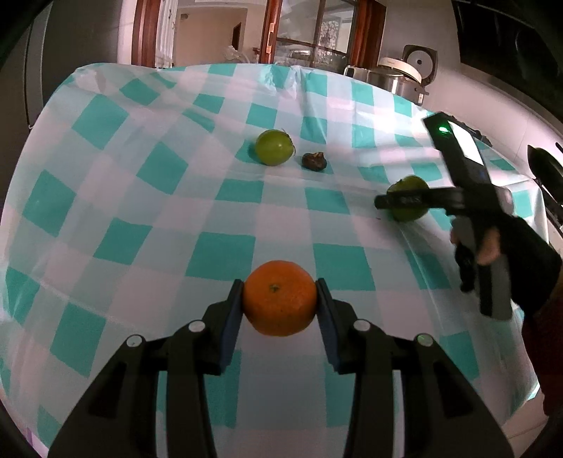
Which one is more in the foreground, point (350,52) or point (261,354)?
point (261,354)

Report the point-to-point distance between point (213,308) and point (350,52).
~71.8 in

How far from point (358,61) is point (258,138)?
~61.2 in

